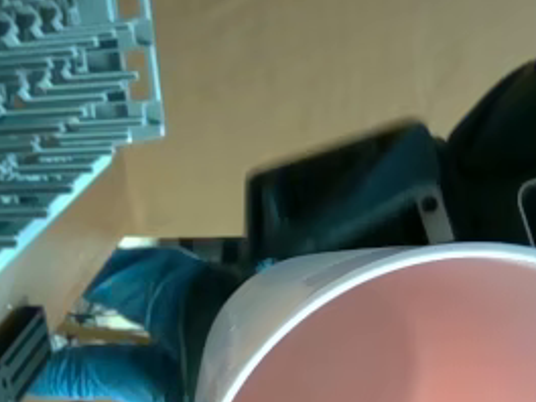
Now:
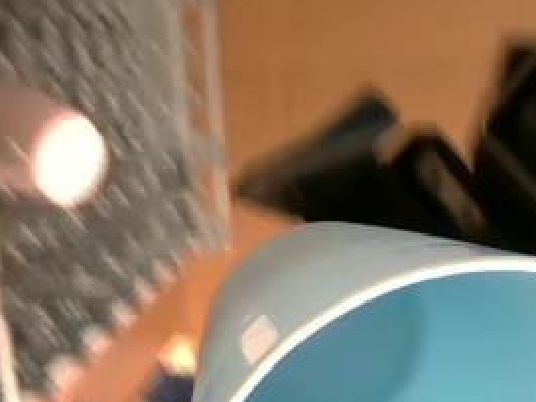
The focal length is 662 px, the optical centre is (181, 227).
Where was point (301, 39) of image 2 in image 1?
out of view
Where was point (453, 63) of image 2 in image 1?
out of view
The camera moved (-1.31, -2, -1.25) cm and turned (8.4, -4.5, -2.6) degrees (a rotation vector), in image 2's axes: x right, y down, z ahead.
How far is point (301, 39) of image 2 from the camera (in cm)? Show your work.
In image 1: out of view, so can't triangulate
Depth by eye ≈ 84.1 cm
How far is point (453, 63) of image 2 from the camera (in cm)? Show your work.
In image 1: out of view, so can't triangulate
Depth by eye ≈ 79.7 cm
